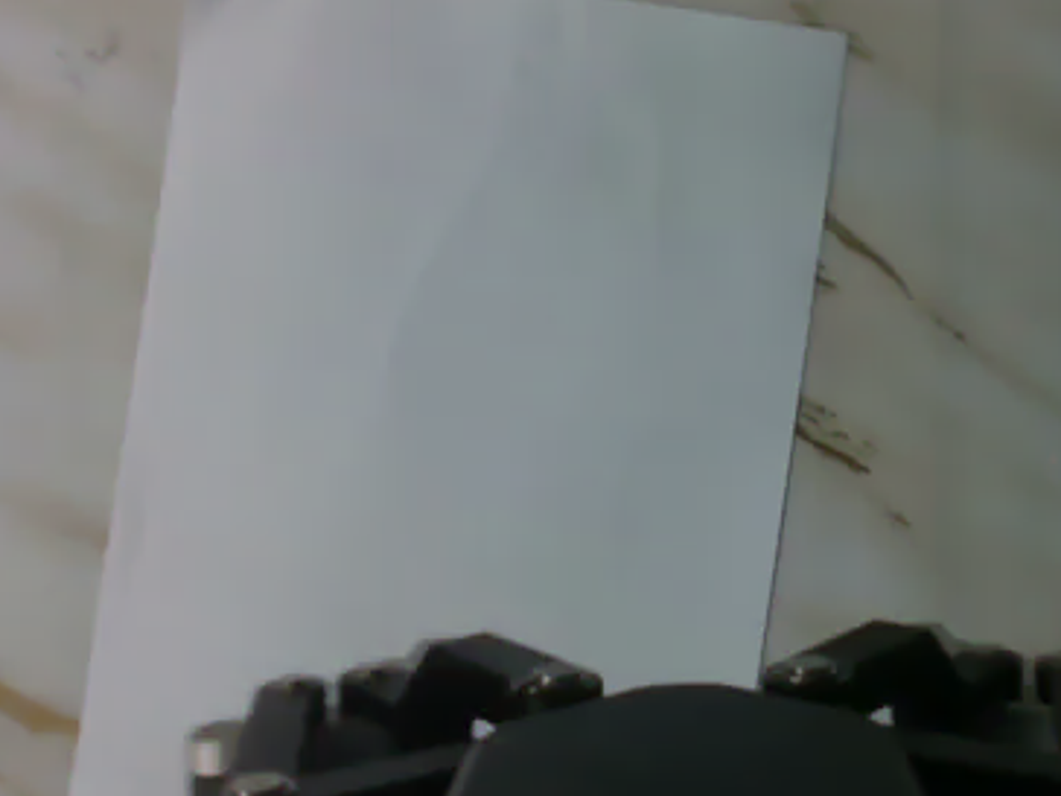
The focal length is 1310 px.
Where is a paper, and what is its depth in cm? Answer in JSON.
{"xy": [494, 205], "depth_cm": 42.0}
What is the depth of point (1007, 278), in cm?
42.3
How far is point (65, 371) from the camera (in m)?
0.419
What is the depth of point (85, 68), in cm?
42.0
